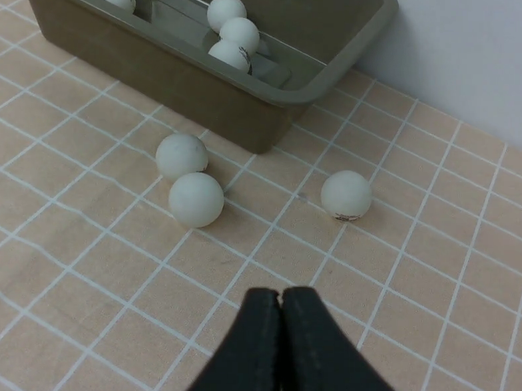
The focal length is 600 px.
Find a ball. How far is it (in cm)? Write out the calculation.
Position in the image: (196, 195)
Opposite edges: (168, 200), (224, 200)
Apparent span = 224 - 168 = 56 px
Physical span ≈ 3.9 cm
Depth = focal length · physical span / apparent span = 600 · 3.9 / 56 = 41.8 cm
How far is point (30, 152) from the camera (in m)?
0.463
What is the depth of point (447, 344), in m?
0.422
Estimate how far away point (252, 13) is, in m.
0.638
